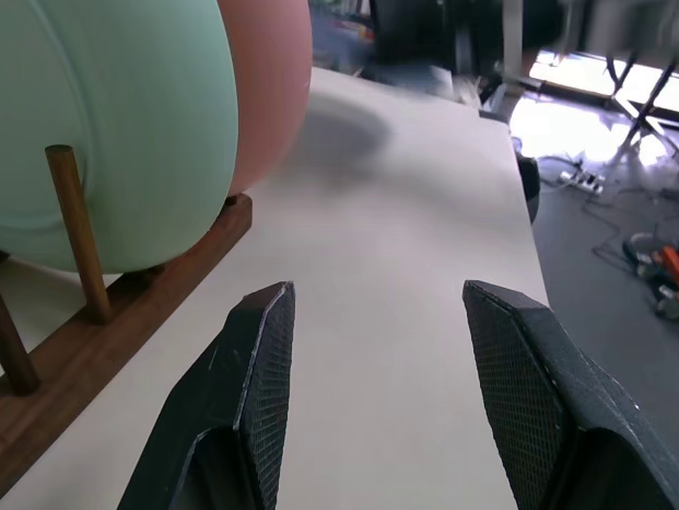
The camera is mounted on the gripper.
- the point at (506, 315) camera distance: 7.8 centimetres.
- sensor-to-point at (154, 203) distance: 16.4 centimetres.
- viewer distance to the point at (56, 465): 15.8 centimetres.
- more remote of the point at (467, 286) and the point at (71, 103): The point at (71, 103).
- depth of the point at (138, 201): 16.3 centimetres.
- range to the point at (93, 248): 17.5 centimetres.
